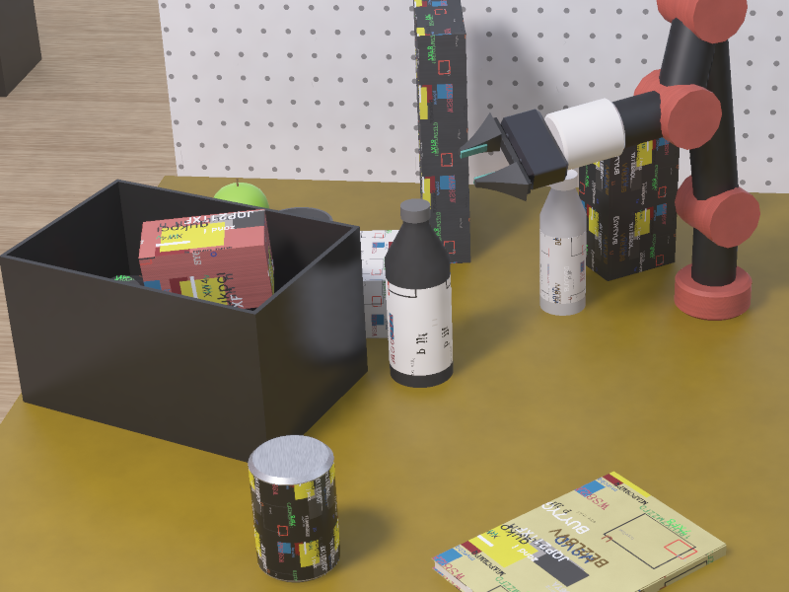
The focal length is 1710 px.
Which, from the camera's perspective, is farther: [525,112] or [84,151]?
[84,151]

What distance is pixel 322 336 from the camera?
1.700m

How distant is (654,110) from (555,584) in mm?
516

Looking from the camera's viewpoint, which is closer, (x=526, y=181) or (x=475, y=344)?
(x=526, y=181)

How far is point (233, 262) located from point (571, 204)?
1.288ft

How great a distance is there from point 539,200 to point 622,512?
0.691 meters

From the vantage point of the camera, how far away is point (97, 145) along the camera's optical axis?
4.402m

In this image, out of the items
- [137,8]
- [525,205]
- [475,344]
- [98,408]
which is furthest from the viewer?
[137,8]

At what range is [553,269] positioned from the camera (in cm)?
187.1

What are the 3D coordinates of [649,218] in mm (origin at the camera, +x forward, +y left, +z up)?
(1950, -291, 88)

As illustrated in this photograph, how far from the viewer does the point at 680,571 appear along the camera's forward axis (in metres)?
1.471

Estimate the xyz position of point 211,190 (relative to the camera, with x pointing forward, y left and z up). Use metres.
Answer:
(2.226, 0.238, 0.137)

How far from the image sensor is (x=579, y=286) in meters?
1.885

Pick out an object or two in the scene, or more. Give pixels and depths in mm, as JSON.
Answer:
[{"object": "bottle", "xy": [563, 250], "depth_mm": 1856}]

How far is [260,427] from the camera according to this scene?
1633 millimetres

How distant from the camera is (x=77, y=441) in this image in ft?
5.605

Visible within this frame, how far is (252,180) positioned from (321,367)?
0.598 metres

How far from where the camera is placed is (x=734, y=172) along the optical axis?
1809mm
